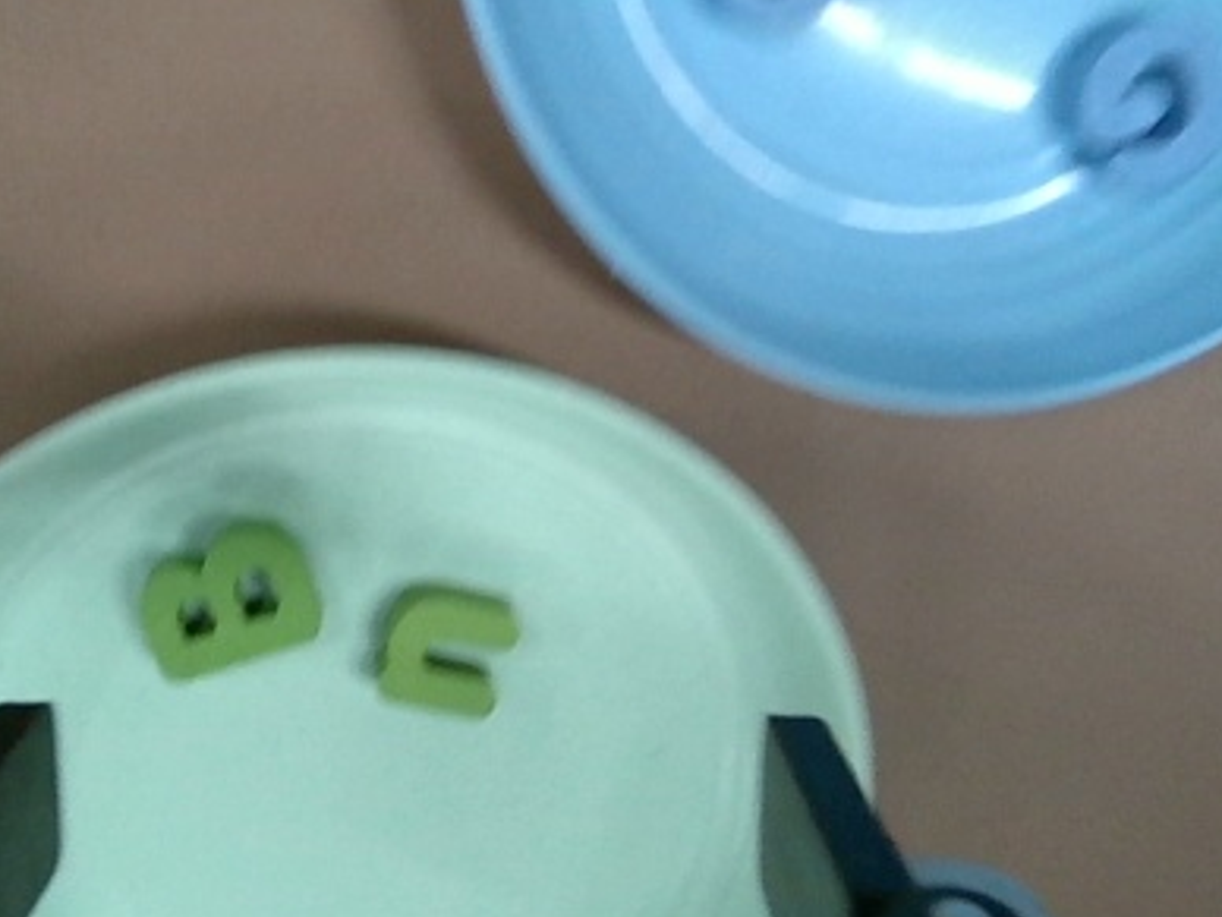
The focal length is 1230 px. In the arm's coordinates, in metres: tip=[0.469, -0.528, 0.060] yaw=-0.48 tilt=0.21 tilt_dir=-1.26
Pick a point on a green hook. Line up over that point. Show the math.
Green hook: at (436, 650)
Going straight down, the gripper lands at: (382, 580)
Gap right in the picture: about 0.010 m
Gap up in the picture: about -0.016 m
Picture right, in the arm's axes = (cos(yaw), sin(yaw)) = (cos(-0.48), sin(-0.48)) = (0.887, -0.462)
Picture up, in the arm's axes = (-sin(yaw), cos(yaw)) = (0.462, 0.887)
Move = gap right * picture right + gap up * picture up = 0.010 * (0.887, -0.462) + (-0.016) * (0.462, 0.887) = (0.001, -0.019) m
Target = tip + move = (0.469, -0.528) + (0.001, -0.019) = (0.470, -0.547) m
Length of the move = sqrt(0.001^2 + (-0.019)^2) = 0.019 m
Lined up already (within 0.02 m)? 0.019 < 0.02, so yes
